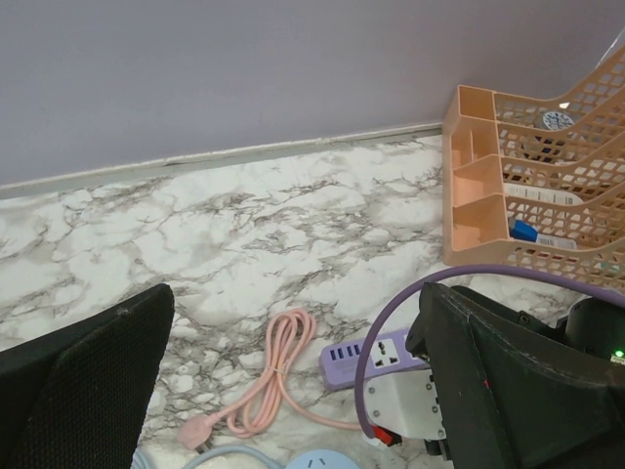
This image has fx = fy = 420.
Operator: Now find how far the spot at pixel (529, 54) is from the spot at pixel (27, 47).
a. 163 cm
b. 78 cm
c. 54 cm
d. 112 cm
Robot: b
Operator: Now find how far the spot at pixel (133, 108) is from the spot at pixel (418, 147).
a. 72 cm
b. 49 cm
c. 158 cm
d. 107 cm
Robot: b
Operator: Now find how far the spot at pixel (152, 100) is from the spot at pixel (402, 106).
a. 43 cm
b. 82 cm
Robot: a
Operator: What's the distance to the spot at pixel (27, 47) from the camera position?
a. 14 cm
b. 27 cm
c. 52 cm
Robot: c
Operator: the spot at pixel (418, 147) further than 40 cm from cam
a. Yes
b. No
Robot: a
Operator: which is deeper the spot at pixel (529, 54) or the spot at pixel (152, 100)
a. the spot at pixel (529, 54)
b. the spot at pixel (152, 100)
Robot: a
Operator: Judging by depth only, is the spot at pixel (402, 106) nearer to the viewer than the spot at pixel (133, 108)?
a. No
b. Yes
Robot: a
